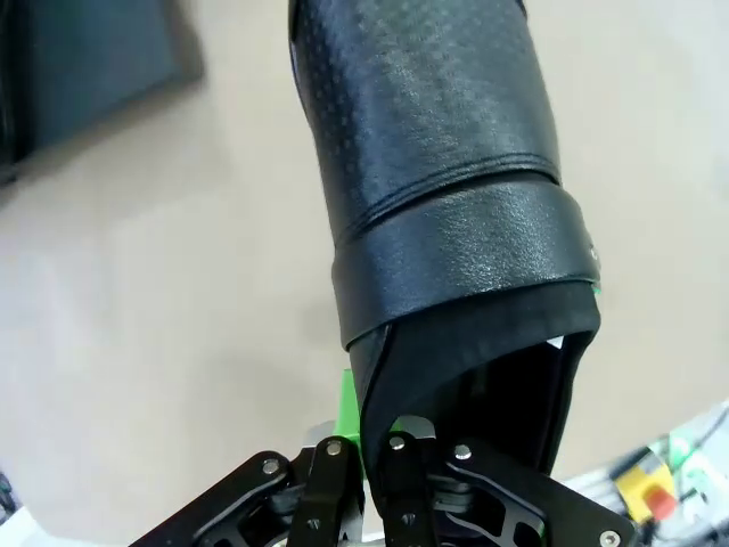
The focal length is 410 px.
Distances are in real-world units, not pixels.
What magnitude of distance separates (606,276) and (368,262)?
28.1 cm

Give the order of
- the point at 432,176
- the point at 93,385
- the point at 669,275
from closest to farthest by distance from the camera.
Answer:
the point at 432,176
the point at 669,275
the point at 93,385

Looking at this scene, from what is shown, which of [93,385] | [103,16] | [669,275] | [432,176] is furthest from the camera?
[93,385]

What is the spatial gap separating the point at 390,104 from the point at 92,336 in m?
0.35

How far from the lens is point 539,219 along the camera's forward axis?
0.277 ft

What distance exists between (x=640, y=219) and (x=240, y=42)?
0.35m

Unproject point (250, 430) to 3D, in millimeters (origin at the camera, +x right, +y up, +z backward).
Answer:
(-99, -126, -323)

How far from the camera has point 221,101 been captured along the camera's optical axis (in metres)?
0.28

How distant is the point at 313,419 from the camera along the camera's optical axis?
1.051 feet

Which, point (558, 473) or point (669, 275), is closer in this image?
point (669, 275)

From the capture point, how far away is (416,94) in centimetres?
8.9

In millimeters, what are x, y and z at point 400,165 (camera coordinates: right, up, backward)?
(7, 26, -90)

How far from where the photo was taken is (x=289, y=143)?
28.5cm

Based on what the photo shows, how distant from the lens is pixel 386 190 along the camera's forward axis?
0.302ft

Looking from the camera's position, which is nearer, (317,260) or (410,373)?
(410,373)

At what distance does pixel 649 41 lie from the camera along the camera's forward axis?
262 millimetres

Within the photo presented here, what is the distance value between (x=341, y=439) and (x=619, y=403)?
322 millimetres

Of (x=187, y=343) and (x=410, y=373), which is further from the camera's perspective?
(x=187, y=343)

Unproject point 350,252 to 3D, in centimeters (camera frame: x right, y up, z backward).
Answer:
(-0.4, 0.7, -9.9)

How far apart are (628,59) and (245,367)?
0.41 m

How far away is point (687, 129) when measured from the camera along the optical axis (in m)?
0.27

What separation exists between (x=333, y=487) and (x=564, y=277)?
0.234 feet

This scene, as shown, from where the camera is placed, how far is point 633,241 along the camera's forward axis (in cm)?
29.2
